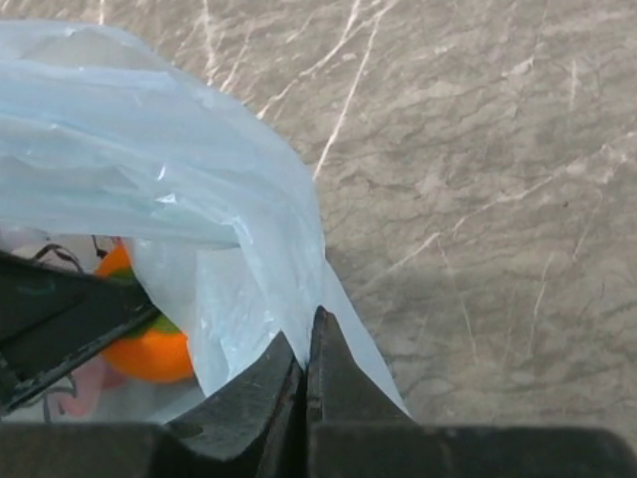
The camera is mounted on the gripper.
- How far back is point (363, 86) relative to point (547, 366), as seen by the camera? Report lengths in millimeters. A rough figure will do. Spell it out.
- Ninety-seven millimetres.
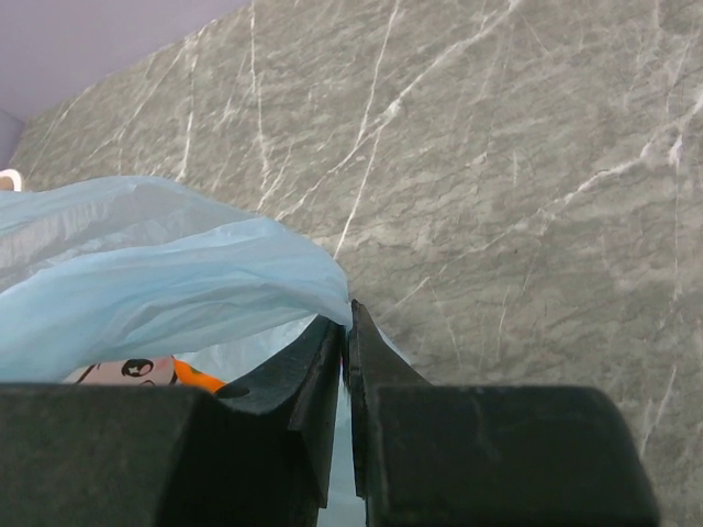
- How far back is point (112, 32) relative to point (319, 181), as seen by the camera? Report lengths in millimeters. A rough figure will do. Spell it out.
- Two hundred forty-one millimetres.
